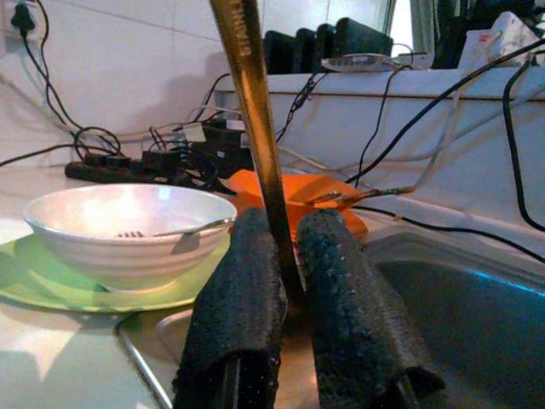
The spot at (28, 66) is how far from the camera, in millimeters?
653
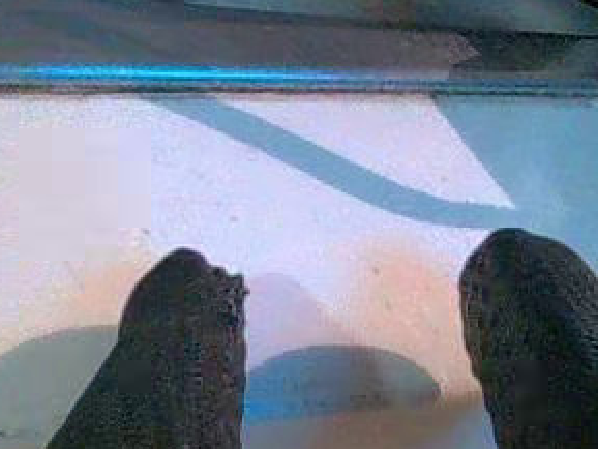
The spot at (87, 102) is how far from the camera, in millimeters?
136
